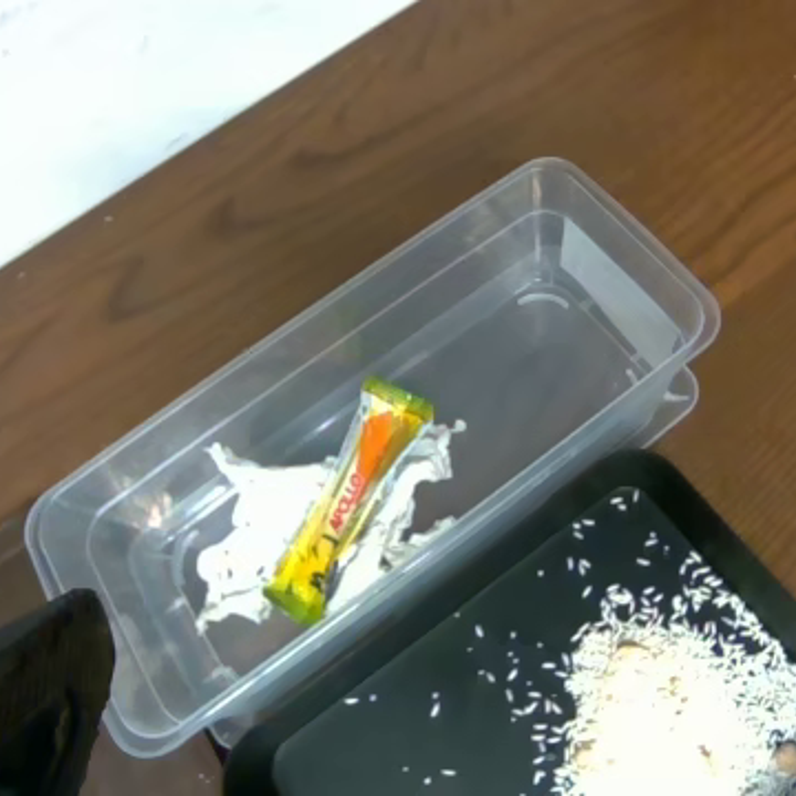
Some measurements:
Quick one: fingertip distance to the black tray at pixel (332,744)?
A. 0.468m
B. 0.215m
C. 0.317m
C. 0.317m
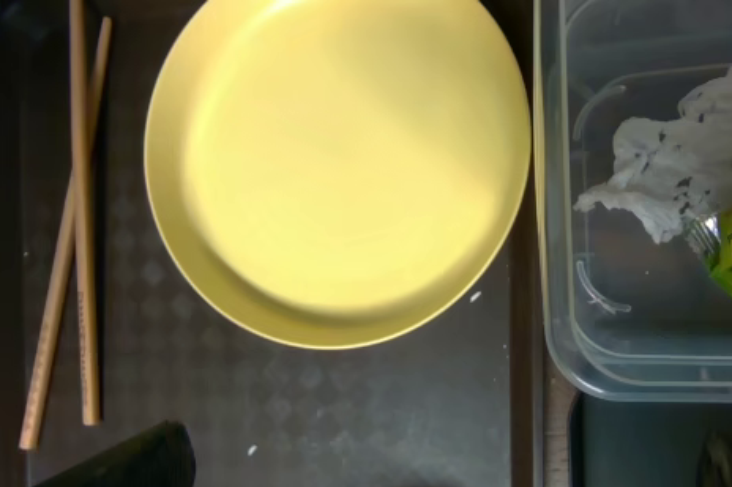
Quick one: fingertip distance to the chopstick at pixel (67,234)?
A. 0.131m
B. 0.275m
B. 0.275m
